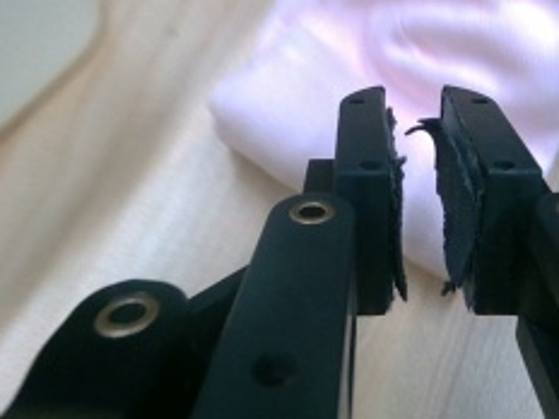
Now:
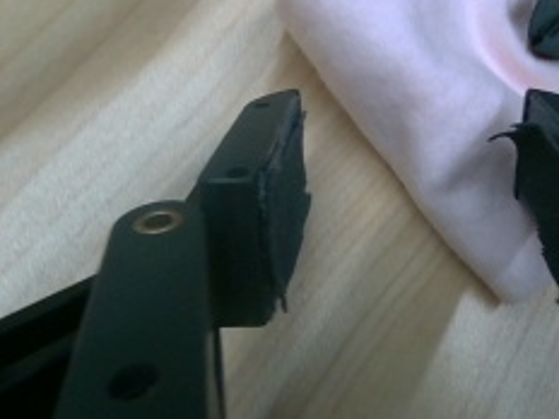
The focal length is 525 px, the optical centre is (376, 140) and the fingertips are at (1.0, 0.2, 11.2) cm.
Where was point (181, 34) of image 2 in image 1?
[146, 178]
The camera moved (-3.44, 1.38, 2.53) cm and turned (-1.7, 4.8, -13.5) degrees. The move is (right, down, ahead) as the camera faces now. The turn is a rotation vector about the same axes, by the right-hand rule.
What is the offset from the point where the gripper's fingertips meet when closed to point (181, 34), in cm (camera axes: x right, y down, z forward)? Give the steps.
Match in image 1: (146, 178)
Lens distortion: small
With the camera's turn undone = (146, 178) rotated by (1.7, -4.8, 13.5) degrees = (91, 101)
Shift in x = 91 - 181 = -90 px
Pixels from centre = 91 - 376 = -285 px
Depth = (focal length × move right - pixels from centre × move ahead) / shift = (525 × (-3.44) - (-285) × 2.53) / (-90) = (-1806 - (-721.05)) / (-90) = -1084.95 / (-90) = 12.1 cm
Right of the camera = (x - centre x) × depth / focal length = (181 - 376) × 12.1 / 525 = -4.5 cm
Down from the camera = (y - centre y) × depth / focal length = (34 - 140) × 12.1 / 525 = -2.4 cm
From the fingertips = (right, down, depth) - fingertips = (-4.5, -2.4, 12.1) - (1.0, 0.2, 11.2) = (-5.5, -2.6, 0.9) cm
Between the fingers? no
